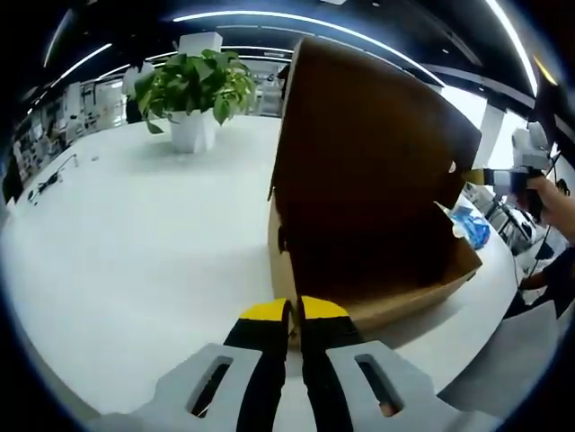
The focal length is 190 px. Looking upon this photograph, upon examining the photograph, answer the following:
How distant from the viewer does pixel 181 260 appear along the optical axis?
214 mm

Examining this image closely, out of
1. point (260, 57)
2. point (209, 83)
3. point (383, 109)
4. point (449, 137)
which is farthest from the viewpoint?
point (260, 57)

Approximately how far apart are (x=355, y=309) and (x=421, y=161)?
8.33 inches

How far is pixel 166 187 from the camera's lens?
1.077 feet

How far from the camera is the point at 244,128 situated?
2.369ft

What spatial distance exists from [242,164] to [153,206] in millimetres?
241

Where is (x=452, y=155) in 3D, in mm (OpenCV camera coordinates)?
(239, -90, 203)

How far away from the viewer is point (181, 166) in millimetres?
404

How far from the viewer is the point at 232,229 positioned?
0.28m

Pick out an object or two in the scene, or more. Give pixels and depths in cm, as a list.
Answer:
- white table (135, 252): 20.0 cm
- potted plant (193, 90): 32.1 cm

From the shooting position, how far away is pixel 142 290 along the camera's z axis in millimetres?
164

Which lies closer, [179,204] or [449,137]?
[449,137]

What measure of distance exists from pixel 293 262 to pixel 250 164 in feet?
1.00

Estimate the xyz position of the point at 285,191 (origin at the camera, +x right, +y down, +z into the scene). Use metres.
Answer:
(-0.010, -0.026, 0.207)

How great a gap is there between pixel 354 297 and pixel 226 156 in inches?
17.85

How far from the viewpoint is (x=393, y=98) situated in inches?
5.85

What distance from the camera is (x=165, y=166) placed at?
39.6cm

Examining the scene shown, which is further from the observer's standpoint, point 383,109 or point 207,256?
point 207,256
